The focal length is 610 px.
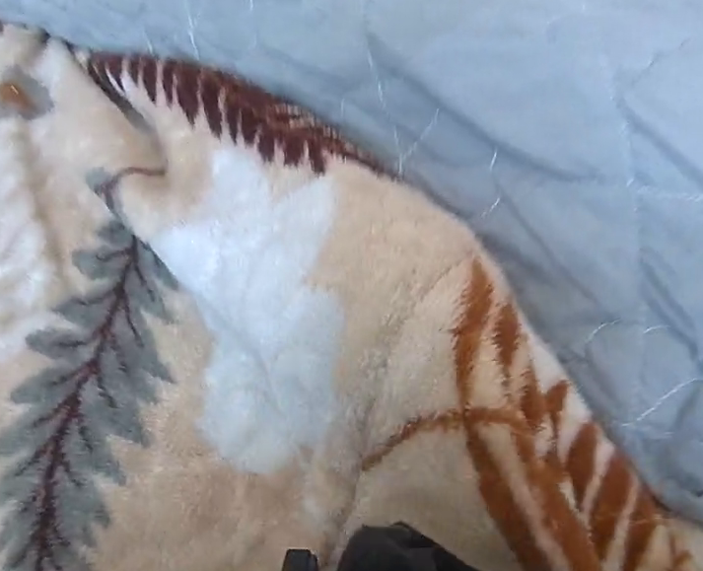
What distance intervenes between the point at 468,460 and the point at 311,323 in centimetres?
6.4

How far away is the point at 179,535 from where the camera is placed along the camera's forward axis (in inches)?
7.05

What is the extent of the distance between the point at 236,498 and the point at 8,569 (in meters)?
0.08

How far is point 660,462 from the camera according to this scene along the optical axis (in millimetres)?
192

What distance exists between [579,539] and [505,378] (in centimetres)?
5.0

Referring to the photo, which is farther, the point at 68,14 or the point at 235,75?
the point at 68,14

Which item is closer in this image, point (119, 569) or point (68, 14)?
point (119, 569)

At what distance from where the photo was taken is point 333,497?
187 mm

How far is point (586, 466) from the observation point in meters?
0.17

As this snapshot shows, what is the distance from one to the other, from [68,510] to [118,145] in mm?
167

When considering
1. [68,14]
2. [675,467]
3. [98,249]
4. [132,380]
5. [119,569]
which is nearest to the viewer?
[119,569]

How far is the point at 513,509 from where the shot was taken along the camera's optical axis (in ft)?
0.48

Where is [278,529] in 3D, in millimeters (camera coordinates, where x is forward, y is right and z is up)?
(183, -24, -78)

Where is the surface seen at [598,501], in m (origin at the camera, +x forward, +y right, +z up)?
(0.165, 0.076, -0.063)

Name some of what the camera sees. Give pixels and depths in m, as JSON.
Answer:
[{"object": "pale blue quilted duvet", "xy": [458, 93], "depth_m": 0.222}]

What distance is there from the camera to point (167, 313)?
235mm

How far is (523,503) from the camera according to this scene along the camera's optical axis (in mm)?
146

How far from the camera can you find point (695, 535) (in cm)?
18.7
